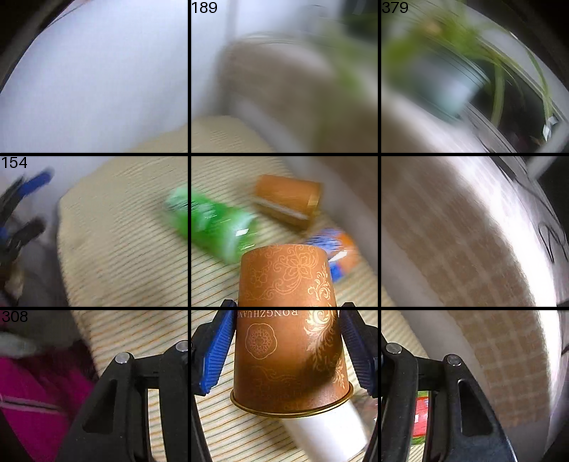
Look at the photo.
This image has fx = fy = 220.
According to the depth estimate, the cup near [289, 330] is 9.3 cm from the camera.
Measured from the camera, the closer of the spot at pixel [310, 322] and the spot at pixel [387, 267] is the spot at pixel [310, 322].
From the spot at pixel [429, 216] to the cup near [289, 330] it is 19.7 cm.
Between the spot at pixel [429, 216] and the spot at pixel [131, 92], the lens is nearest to the spot at pixel [429, 216].
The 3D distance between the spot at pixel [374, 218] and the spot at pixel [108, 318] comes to 38.1 cm.
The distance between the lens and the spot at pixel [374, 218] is 27.2 cm.
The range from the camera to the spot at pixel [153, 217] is 28.4 cm.
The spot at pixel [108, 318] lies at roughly 20.6 cm from the camera.
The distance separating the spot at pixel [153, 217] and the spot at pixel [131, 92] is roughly 29.3 cm.
